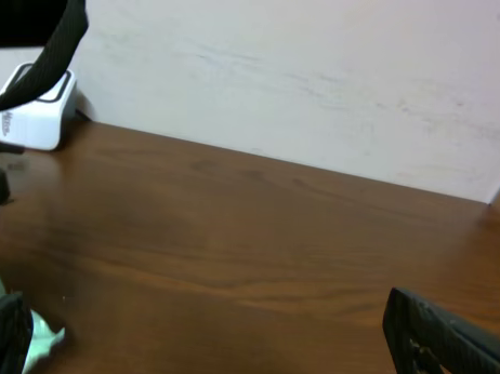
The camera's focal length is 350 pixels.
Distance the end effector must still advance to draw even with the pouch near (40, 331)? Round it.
0.11 m
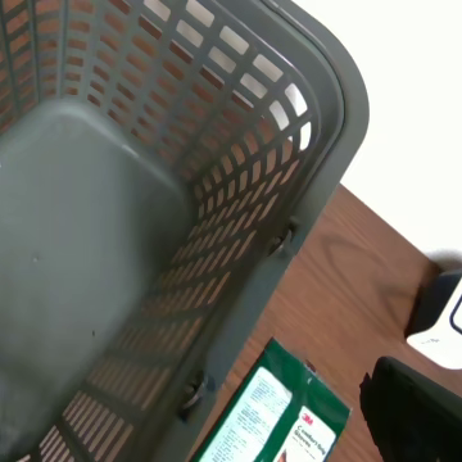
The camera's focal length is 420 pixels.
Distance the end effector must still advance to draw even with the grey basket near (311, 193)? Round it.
0.16 m
